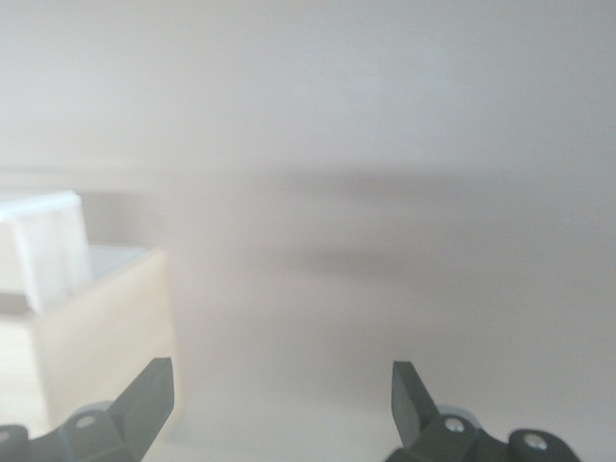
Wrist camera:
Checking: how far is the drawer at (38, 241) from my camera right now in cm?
roughly 33.2 cm
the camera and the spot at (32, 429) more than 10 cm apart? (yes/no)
yes
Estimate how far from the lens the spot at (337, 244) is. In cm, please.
roughly 44.4 cm
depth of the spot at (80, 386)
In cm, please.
roughly 35.1 cm
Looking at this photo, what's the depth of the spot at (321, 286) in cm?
roughly 46.2 cm
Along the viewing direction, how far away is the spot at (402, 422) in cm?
roughly 13.1 cm
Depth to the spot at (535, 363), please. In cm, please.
roughly 44.6 cm
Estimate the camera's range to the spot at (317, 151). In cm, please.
roughly 41.6 cm
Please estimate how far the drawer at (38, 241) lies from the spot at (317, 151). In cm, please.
roughly 28.5 cm
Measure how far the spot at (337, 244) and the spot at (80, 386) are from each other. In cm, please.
roughly 29.8 cm
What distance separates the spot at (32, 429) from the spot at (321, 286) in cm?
roughly 30.9 cm
